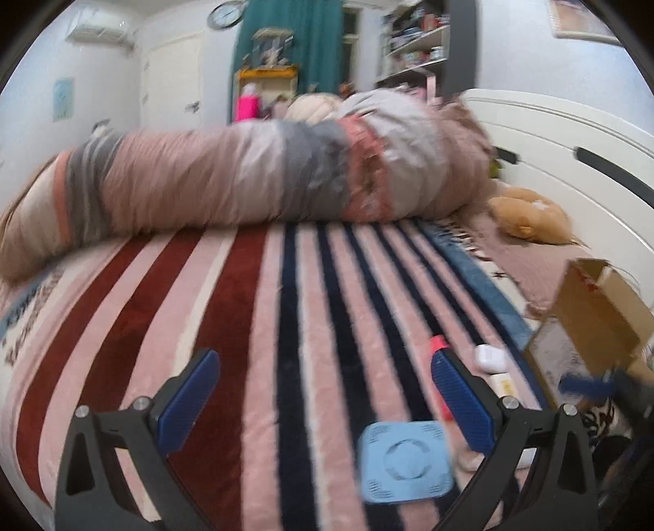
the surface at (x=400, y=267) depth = 47 cm
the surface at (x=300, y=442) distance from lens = 20 cm
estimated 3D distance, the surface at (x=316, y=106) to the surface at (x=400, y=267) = 173 cm
